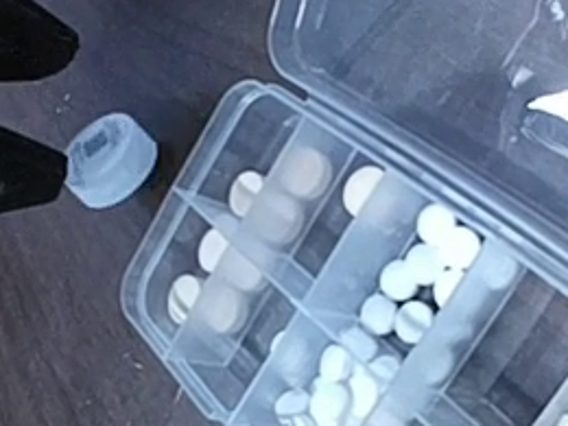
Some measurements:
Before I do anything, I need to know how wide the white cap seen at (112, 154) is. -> ~2.5 centimetres
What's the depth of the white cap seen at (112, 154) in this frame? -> ~19.1 centimetres
